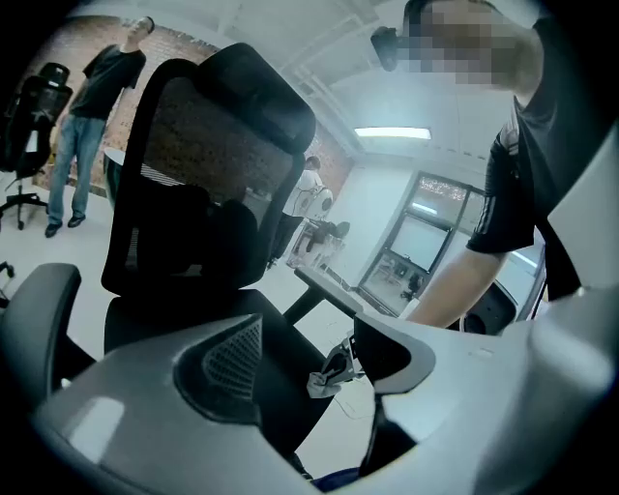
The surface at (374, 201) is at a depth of 248.6 centimetres.
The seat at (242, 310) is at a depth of 41.9 centimetres.
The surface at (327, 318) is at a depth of 144.5 centimetres.
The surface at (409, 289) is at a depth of 210.1 centimetres.
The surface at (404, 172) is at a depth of 217.7 centimetres.
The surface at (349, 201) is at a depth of 284.6 centimetres.
